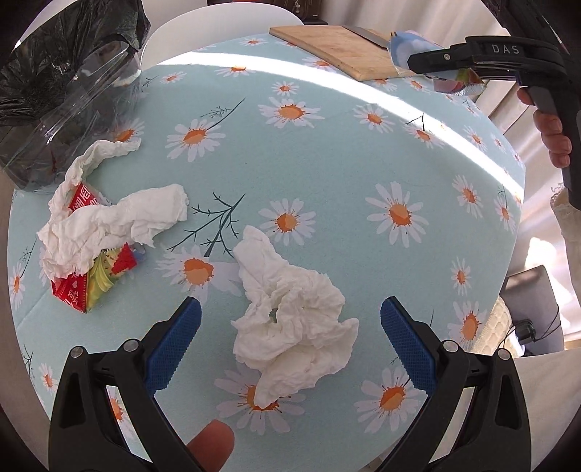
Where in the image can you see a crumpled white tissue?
(291, 320)

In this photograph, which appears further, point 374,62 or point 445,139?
point 374,62

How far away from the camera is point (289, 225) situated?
0.551 feet

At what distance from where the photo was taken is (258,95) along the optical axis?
0.226 meters

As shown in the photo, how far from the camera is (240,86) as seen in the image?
0.232 m

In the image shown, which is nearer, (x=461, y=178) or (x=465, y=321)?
(x=465, y=321)

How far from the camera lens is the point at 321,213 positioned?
6.88 inches

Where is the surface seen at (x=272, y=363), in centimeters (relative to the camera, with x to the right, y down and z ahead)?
(-0.9, 7.0, 10.9)

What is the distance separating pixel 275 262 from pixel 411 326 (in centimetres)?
8.7

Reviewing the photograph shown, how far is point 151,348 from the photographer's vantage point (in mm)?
64

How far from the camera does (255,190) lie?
17.6 cm

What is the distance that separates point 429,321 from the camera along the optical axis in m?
0.151

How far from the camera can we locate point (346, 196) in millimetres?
184

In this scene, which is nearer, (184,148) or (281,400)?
(281,400)

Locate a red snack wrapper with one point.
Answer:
(82,291)

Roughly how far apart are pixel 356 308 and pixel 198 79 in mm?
333

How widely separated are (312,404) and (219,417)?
0.065 metres

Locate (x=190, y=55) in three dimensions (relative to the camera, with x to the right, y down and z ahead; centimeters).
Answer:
(-17.5, -31.9, 26.9)

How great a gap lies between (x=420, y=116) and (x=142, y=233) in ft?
1.206
